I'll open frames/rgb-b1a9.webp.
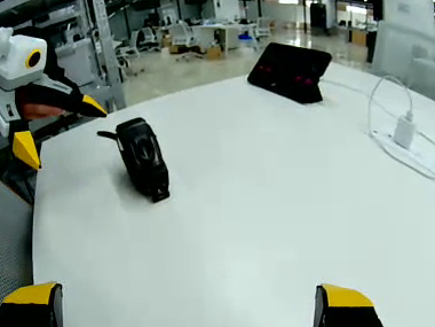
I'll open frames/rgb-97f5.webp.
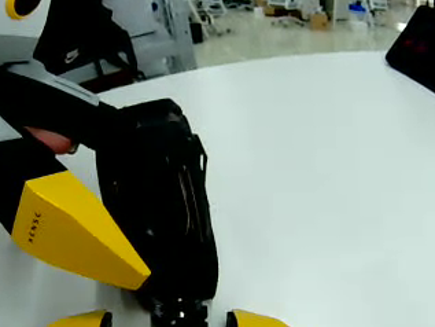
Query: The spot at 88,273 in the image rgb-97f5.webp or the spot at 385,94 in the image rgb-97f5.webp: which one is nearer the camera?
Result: Going with the spot at 88,273 in the image rgb-97f5.webp.
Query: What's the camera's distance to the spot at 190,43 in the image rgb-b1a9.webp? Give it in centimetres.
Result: Around 437 cm.
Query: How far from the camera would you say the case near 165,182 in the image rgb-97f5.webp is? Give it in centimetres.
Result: 13 cm from the camera.
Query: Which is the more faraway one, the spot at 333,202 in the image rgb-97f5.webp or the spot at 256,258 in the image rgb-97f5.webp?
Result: The spot at 333,202 in the image rgb-97f5.webp, it's more distant.
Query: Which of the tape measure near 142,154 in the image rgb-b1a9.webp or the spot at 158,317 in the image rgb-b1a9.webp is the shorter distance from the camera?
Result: the spot at 158,317 in the image rgb-b1a9.webp
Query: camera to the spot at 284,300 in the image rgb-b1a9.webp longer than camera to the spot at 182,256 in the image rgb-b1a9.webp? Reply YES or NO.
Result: NO
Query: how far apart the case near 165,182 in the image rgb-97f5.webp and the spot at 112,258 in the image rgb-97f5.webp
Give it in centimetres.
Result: ~5 cm
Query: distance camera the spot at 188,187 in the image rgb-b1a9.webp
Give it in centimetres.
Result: 30 cm from the camera.
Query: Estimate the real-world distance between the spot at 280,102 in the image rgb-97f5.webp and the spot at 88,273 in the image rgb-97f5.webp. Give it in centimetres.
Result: My estimate is 29 cm.
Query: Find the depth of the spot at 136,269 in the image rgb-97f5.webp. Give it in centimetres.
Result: Roughly 9 cm from the viewpoint.
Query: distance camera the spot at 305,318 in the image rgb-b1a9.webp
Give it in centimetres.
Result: It's 16 cm away.
